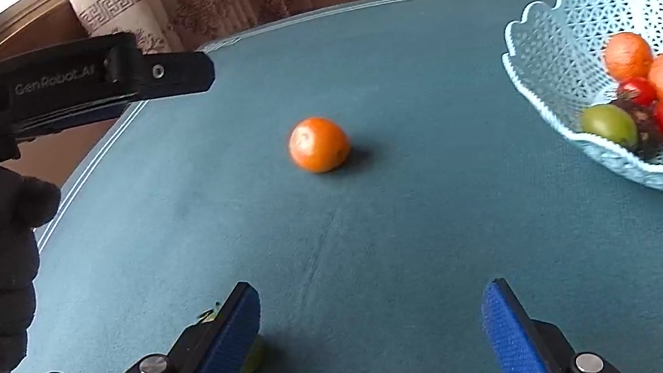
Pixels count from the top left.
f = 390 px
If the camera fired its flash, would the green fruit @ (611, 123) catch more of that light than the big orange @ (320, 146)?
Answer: yes
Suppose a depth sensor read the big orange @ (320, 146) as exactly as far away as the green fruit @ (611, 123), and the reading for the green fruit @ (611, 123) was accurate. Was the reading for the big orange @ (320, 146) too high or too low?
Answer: too low
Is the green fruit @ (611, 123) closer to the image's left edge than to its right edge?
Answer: no
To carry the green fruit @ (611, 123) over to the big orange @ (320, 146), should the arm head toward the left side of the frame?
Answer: yes
